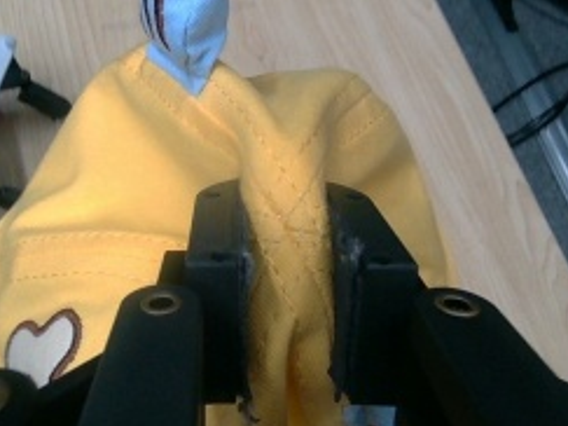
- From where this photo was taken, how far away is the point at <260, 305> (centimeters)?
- Roughly 9.3 centimeters from the viewpoint.
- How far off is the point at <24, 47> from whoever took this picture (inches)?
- The camera is 16.8 inches from the point at <24, 47>.
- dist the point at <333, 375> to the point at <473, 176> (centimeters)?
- Looks like 42.0 centimeters.
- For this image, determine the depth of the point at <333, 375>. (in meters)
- Looks like 0.092 meters.
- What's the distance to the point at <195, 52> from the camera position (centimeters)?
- It's 12.0 centimeters away.
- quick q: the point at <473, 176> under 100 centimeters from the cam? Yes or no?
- Yes
